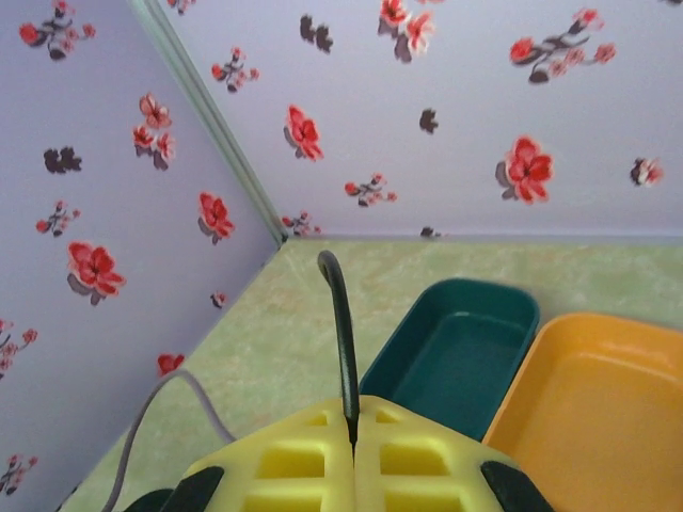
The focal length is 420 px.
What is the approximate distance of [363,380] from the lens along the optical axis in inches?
20.38

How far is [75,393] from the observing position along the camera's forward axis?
715 millimetres

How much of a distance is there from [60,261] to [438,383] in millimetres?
638

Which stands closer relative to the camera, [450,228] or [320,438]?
[320,438]

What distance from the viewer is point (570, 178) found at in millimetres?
626

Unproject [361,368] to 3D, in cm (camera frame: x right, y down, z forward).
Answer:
(2.5, 16.7, 62.1)

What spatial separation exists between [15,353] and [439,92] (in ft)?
2.552

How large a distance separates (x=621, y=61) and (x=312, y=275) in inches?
23.80

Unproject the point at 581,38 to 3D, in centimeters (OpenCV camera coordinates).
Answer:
(29.3, -27.0, 50.8)

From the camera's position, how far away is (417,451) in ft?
0.235

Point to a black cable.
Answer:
[345, 331]

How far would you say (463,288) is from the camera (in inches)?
23.30

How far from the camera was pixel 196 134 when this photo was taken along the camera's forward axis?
2.891 feet

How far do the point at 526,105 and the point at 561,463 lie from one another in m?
0.462

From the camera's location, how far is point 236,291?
984 millimetres

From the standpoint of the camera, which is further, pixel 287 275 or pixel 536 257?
pixel 287 275

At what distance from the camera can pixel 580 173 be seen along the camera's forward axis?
24.20 inches

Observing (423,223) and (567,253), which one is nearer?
(567,253)
